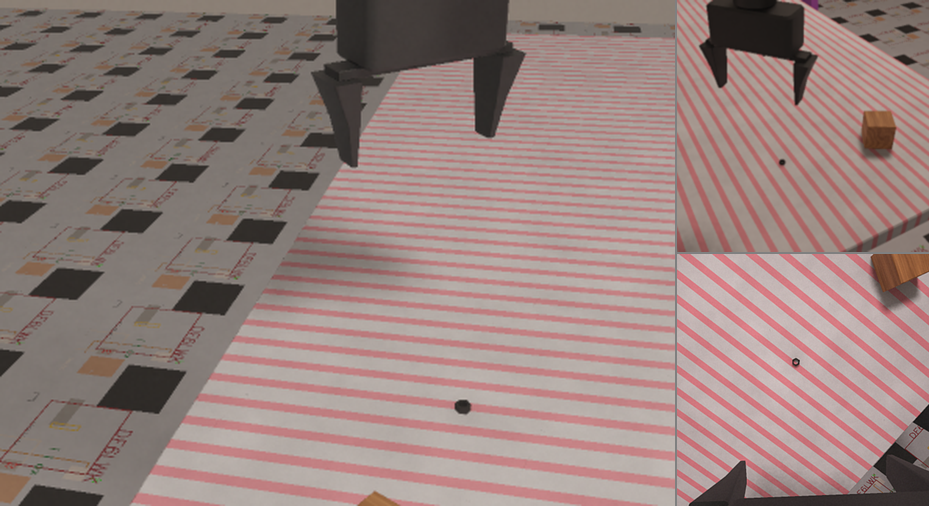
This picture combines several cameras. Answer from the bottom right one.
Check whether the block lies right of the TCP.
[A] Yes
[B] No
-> [A]
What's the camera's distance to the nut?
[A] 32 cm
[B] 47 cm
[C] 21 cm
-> [A]
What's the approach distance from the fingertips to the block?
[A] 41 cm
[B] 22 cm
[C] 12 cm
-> [C]
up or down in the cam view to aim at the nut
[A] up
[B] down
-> [A]
